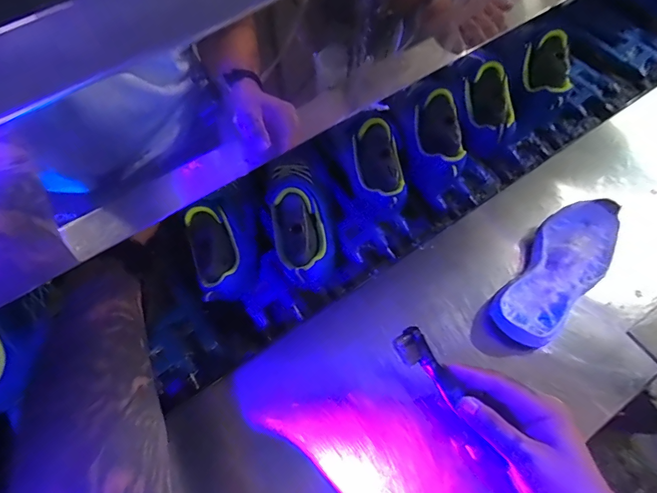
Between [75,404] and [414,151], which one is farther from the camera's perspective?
[414,151]

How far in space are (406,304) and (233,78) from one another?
0.401 metres

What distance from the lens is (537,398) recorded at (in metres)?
0.345

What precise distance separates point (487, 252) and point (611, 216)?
129mm

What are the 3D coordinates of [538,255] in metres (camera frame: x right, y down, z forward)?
(0.231, 0.008, 0.454)

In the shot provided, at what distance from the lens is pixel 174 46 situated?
553 mm

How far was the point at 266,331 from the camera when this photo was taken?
465mm

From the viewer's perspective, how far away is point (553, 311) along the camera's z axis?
1.404ft

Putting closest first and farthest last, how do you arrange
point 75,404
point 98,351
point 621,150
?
point 75,404 → point 98,351 → point 621,150

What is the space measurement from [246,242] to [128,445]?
25.3cm

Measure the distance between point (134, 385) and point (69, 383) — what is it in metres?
0.038

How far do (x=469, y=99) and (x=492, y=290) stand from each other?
0.260 metres

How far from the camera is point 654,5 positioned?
0.726 metres

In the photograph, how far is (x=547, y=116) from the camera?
1.898ft

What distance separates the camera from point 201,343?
44.6cm

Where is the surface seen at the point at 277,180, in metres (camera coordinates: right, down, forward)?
(-0.064, -0.082, 0.475)

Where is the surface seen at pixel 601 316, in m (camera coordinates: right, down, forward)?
(0.285, 0.072, 0.438)

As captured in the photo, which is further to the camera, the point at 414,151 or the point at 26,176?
the point at 414,151

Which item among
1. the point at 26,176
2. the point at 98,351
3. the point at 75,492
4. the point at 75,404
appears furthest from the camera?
the point at 26,176

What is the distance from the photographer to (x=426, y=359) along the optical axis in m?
0.349

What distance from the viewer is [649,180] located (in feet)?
2.640

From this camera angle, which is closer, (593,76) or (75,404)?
(75,404)

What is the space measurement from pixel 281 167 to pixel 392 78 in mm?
239
